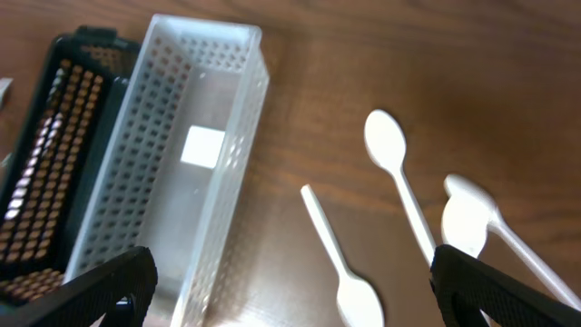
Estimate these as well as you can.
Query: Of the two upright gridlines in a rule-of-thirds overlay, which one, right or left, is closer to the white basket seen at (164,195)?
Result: left
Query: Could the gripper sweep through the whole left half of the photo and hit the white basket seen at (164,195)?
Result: yes
